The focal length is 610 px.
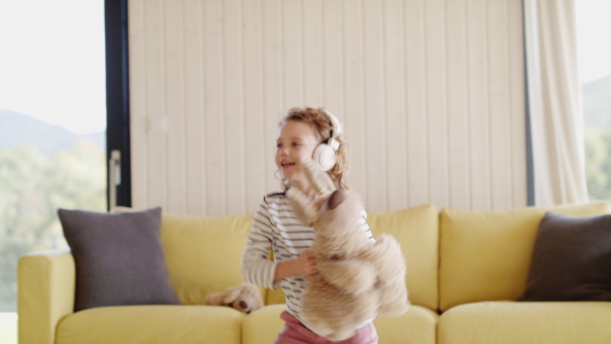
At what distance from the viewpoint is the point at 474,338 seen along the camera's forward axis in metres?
2.27

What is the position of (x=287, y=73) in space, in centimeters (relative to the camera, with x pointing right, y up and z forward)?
(-10, 57, 355)

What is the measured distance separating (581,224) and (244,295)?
4.81ft

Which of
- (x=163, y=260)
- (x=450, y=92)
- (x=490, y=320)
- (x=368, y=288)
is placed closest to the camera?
(x=368, y=288)

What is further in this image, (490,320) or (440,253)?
(440,253)

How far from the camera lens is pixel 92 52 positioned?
3.73 m

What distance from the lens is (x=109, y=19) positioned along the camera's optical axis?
367 centimetres

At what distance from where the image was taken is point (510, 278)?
2.77m

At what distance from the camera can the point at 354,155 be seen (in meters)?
3.49

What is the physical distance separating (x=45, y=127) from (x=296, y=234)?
268 cm

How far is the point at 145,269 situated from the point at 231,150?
99cm

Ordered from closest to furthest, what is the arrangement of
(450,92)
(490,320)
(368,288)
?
(368,288), (490,320), (450,92)

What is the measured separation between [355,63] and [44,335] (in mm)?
2126

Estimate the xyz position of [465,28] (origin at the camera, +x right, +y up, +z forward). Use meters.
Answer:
(0.90, 0.81, 3.48)

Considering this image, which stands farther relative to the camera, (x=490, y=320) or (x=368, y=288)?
(x=490, y=320)

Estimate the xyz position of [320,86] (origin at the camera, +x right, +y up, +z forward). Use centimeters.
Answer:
(9, 49, 353)

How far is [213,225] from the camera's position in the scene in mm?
3126

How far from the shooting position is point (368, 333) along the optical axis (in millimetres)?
1549

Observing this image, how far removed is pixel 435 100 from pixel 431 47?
11.9 inches

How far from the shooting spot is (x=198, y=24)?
3604 millimetres

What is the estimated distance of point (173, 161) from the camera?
141 inches

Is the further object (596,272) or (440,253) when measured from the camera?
(440,253)

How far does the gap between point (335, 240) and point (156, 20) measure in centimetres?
277
